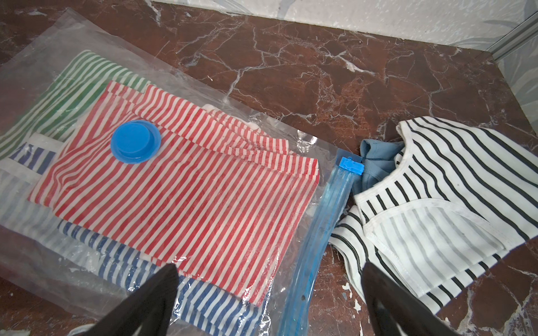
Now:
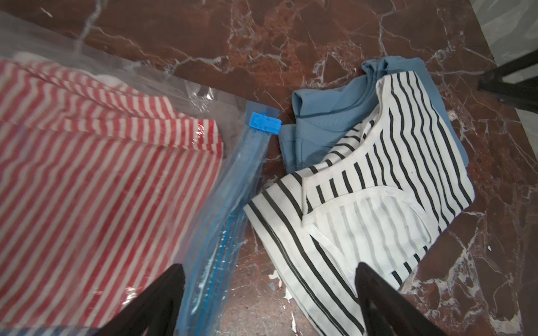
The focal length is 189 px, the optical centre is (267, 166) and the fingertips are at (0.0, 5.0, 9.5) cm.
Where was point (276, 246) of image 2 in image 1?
[351, 253]
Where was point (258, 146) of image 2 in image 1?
[346, 181]
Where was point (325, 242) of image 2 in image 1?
[382, 248]
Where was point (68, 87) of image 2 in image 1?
[230, 127]
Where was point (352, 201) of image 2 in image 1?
[400, 212]
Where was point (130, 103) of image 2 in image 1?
[264, 141]
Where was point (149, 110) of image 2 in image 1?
[274, 147]
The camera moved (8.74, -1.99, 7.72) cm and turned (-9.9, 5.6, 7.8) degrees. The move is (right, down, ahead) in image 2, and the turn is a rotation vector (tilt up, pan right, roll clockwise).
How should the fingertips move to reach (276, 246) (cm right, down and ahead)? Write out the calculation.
Same point in image 1: (351, 253)
Lens distortion: small
With the camera's turn undone = (351, 253) rotated by (9.9, -5.6, -7.8) degrees = (334, 204)
Parallax in x = 334 - 276 = 58 px
Pixels from centre = 334 - 267 = 67 px
Depth = (focal length · move right - pixels from centre · move ahead) / parallax = (189 · 8.74 - 67 · 7.72) / 58 = (1651.86 - 517.24) / 58 = 1134.62 / 58 = 19.6 cm
Right of the camera ≈ 0.9 cm
Down from the camera ≈ 7.8 cm
Offset = (right, down, depth) - fingertips = (0.9, 7.8, 19.6) - (0.0, 5.0, 9.5) = (0.9, 2.8, 10.1) cm
Is that point where the fingertips would close? no
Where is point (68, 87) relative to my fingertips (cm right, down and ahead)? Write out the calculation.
Same point in image 1: (230, 127)
Lens distortion: small
With the camera's turn undone = (230, 127) rotated by (9.9, -5.6, -7.8) degrees = (200, 97)
Parallax in x = 200 - 68 = 132 px
Pixels from centre = 200 - 267 = -67 px
Depth = (focal length · move right - pixels from centre · move ahead) / parallax = (189 · 8.74 - (-67) · 7.72) / 132 = (1651.86 - (-517.24)) / 132 = 2169.1 / 132 = 16.4 cm
Right of the camera ≈ -17.4 cm
Down from the camera ≈ -6.5 cm
Offset = (right, down, depth) - fingertips = (-17.4, -6.5, 16.4) - (0.0, 5.0, 9.5) = (-17.4, -11.5, 6.9) cm
Is that point where the fingertips would close? no
